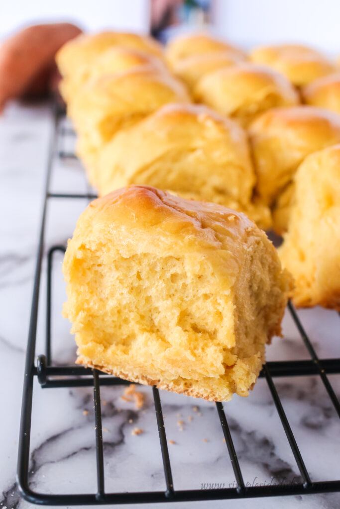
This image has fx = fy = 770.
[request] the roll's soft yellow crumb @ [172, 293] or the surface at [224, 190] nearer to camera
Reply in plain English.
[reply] Comparing the roll's soft yellow crumb @ [172, 293] and the surface at [224, 190], the smaller distance from the camera belongs to the roll's soft yellow crumb @ [172, 293].
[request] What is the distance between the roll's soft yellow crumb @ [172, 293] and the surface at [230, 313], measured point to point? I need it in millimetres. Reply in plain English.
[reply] The estimated distance from the surface at [230, 313] to the roll's soft yellow crumb @ [172, 293] is 21 millimeters.
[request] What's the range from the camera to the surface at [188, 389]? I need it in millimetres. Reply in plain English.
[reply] In camera coordinates, the surface at [188, 389] has a depth of 250 millimeters.
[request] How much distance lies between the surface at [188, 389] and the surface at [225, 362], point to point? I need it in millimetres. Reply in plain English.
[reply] Measured point to point, the surface at [188, 389] and the surface at [225, 362] are 16 millimeters apart.
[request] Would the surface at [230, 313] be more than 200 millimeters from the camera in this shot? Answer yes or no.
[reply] Yes.
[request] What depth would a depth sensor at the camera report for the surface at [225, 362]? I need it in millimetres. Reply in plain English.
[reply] The distance from the camera to the surface at [225, 362] comes out to 243 millimeters.
